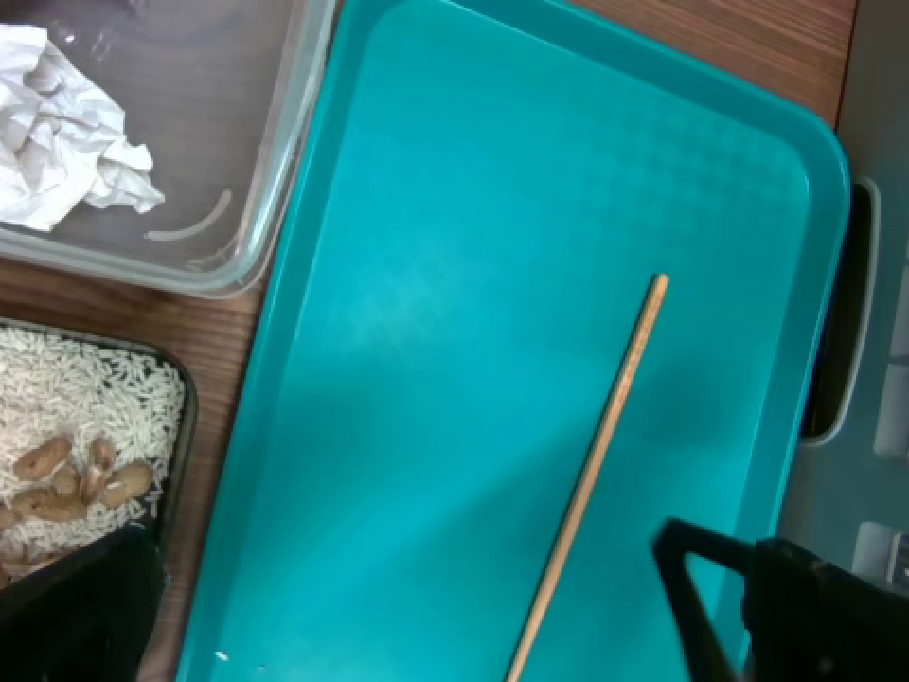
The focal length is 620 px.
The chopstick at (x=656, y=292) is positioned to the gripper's right.
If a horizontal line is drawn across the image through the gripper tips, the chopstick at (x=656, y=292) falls above it.
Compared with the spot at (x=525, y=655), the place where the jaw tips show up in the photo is higher.
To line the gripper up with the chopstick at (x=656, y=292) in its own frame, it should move 110 mm right and 51 mm down.
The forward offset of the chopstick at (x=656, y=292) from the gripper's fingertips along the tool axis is 243 mm.
